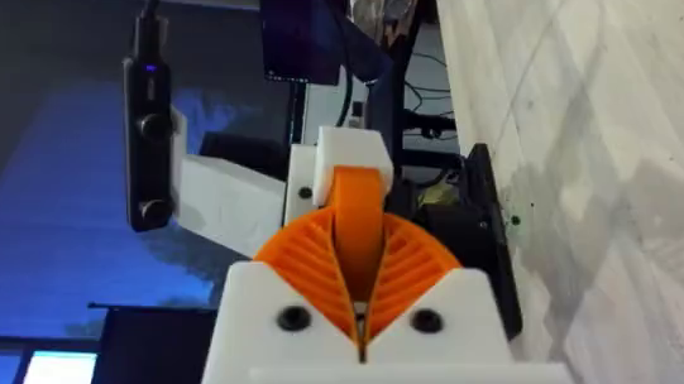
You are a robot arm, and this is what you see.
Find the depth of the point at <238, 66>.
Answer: Around 2.874 meters
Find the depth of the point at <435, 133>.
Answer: Around 1.091 meters
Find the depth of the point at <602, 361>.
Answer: Around 0.274 meters
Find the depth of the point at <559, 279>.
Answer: Around 0.328 meters
